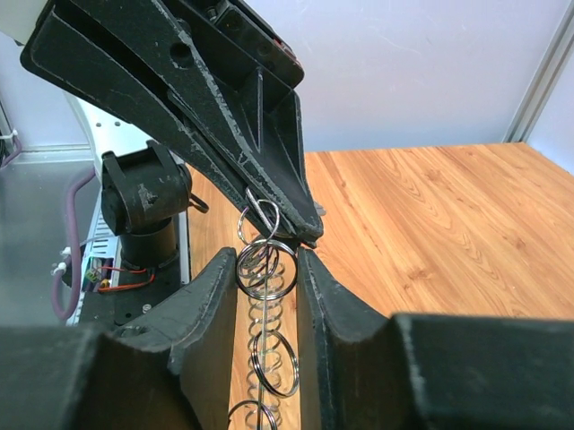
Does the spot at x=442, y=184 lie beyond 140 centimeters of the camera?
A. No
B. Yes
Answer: A
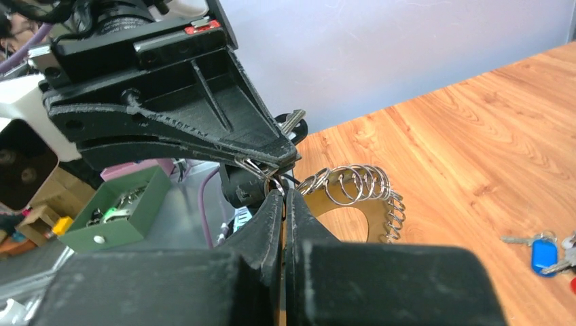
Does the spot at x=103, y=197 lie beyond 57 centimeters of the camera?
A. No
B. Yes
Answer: B
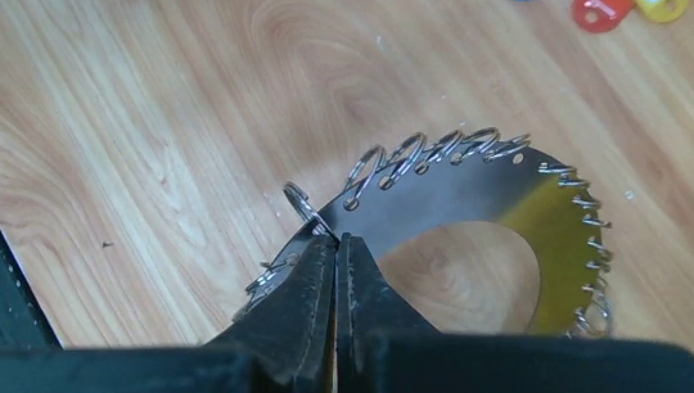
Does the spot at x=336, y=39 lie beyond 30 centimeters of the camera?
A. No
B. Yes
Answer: A
